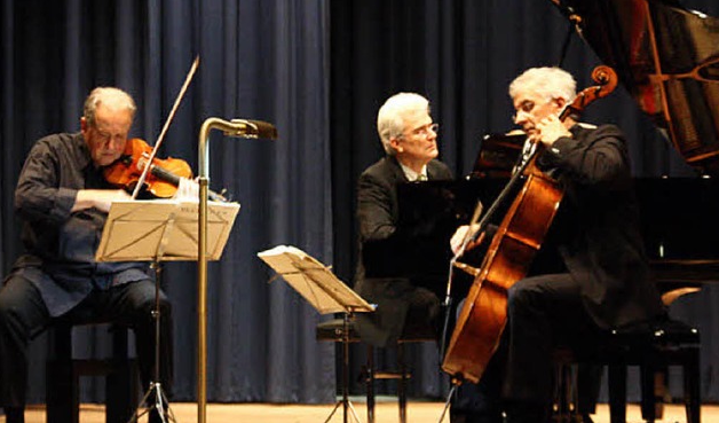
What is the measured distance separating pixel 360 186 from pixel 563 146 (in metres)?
2.03

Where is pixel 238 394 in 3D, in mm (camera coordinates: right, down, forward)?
(-659, 999, 12368)

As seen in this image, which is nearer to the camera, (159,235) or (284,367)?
(159,235)

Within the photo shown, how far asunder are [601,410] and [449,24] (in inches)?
88.8

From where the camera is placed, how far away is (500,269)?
23.9 feet

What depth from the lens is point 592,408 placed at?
30.6 ft

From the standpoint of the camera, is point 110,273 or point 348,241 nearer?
point 110,273

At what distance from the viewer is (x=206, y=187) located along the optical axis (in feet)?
19.1

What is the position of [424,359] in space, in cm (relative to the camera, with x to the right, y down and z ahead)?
(35, 80, 1229)

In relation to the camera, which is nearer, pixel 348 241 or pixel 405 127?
pixel 405 127

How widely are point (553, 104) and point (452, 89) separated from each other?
4497 millimetres

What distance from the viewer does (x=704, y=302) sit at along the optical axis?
11866mm

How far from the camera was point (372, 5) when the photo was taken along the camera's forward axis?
41.9 feet

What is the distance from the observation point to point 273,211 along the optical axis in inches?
485

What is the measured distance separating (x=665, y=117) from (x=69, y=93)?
499 centimetres

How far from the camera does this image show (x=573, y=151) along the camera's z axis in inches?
281

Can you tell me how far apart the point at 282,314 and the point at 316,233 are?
48cm

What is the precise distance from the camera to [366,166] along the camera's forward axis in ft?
41.8

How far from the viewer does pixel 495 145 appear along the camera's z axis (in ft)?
27.5

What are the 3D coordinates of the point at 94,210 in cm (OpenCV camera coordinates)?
(-109, 0, 936)

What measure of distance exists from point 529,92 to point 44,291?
2.22 meters
